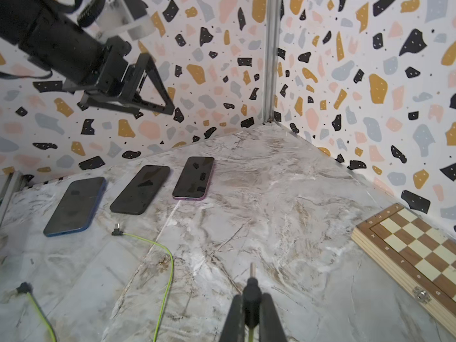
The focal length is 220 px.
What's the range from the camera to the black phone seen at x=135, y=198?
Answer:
It's roughly 18.0 inches from the lens.
